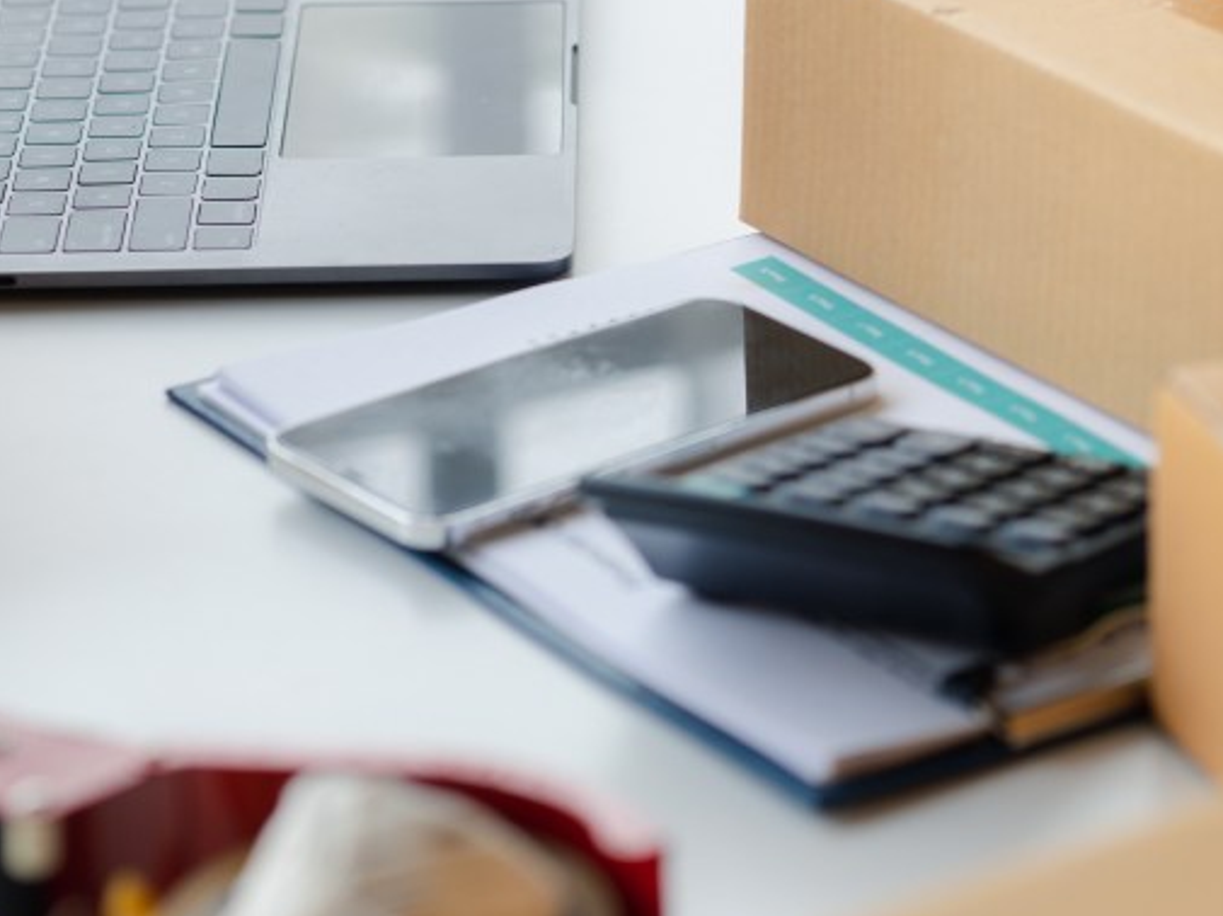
**Question:** What's the distance to the clipboard from the camera position? Answer in a sentence.
**Answer:** From the lens, the clipboard is about 108.6 centimetres away.

**Question:** From end to end, how long is the calculator? Answer in a sentence.
**Answer:** The object referred to as the calculator is roughly 14.3 centimetres long.

**Question:** What is the direct line distance between the calculator @ (894, 529) and the cardboard box @ (1112, 117)? Answer in a sentence.
**Answer:** Measured in 3D, the distance from the calculator @ (894, 529) to the cardboard box @ (1112, 117) is 17.1 centimetres.

